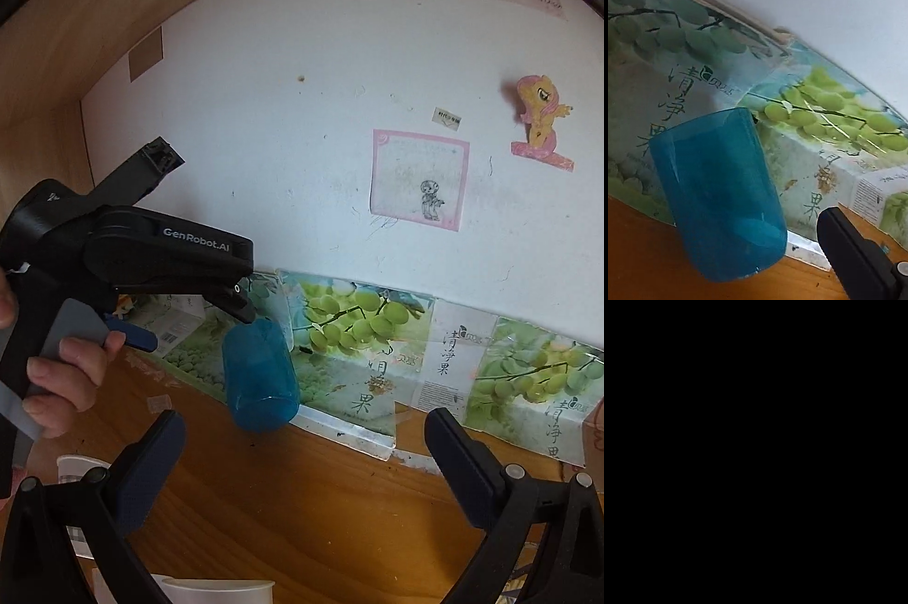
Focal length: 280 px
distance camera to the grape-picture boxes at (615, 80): 19 cm
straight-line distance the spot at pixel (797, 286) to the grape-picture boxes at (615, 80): 23 cm
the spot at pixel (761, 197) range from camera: 17 cm
